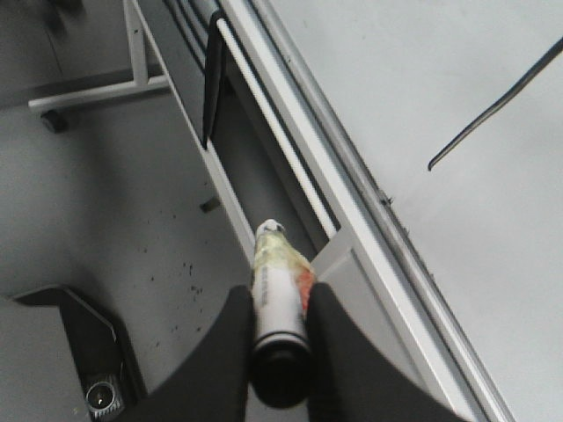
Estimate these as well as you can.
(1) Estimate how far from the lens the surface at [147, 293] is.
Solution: about 1.043 metres
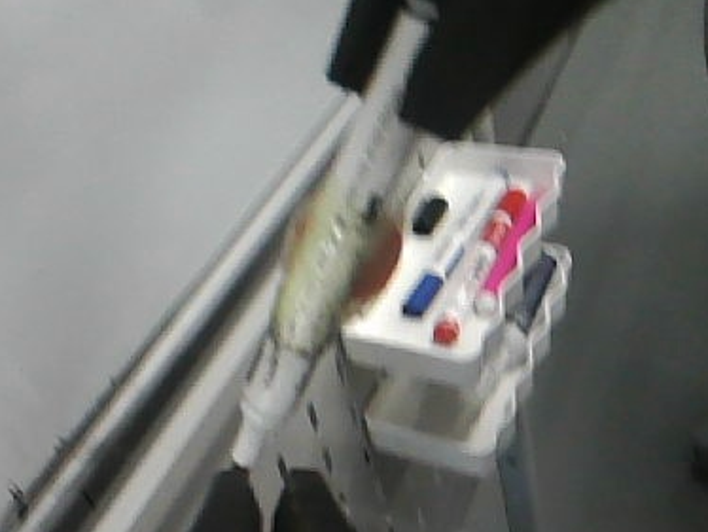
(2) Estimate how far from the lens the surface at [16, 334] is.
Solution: about 0.300 metres
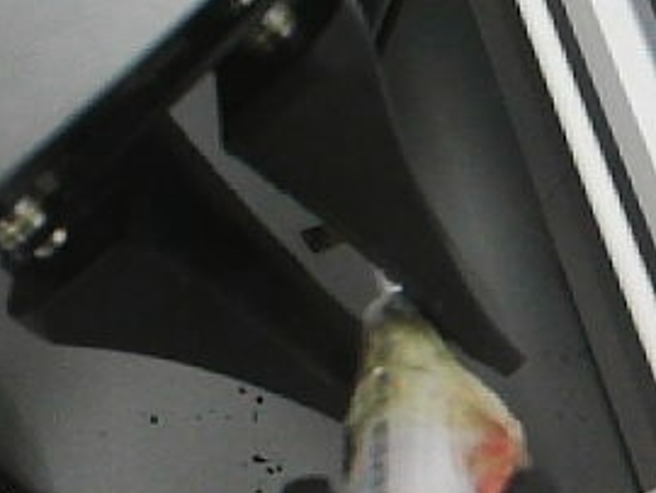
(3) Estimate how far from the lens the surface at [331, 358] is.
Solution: about 0.182 metres
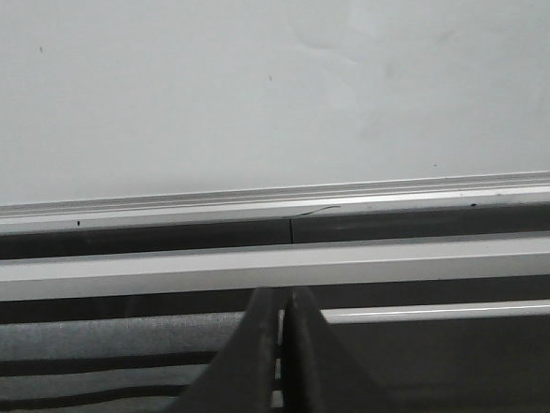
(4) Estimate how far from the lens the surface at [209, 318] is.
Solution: about 0.326 metres
